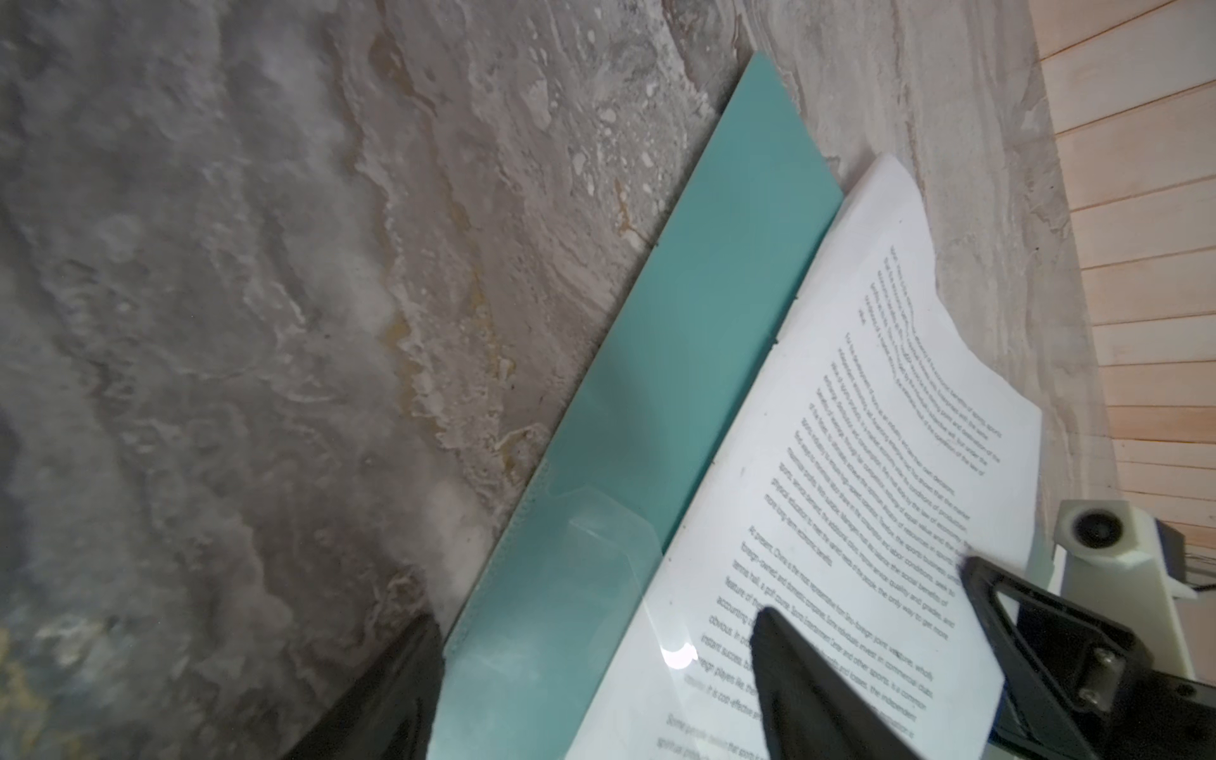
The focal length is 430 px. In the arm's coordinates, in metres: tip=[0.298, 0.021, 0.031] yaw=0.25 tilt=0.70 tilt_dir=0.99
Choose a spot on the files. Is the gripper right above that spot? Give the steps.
Files: at (888, 428)
Where the gripper would land: (547, 595)
Gap right in the image ~ 0.171 m
Gap up in the image ~ 0.033 m
Image right, in the arm's axes = (cos(yaw), sin(yaw)) = (cos(0.25), sin(0.25)) = (0.969, 0.247)
Image up, in the arm's axes = (-sin(yaw), cos(yaw)) = (-0.247, 0.969)
Move = gap right * image right + gap up * image up = 0.171 * (0.969, 0.247) + 0.033 * (-0.247, 0.969) = (0.158, 0.074) m
Target = tip + move = (0.298, 0.021) + (0.158, 0.074) = (0.456, 0.095) m
Distance to move = sqrt(0.158**2 + 0.074**2) = 0.174 m
Lined up (within 0.02 m)? 0.174 >= 0.02, so no
